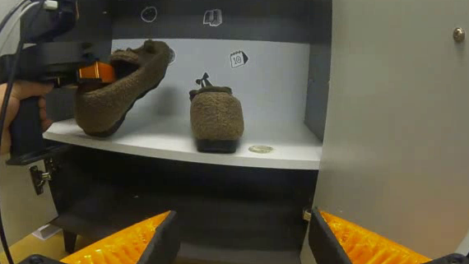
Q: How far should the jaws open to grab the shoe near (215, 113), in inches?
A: 2.7
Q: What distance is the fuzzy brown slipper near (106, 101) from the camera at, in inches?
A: 13.4
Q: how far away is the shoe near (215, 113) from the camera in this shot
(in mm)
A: 343
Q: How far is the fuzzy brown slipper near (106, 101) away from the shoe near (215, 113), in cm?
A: 16.0
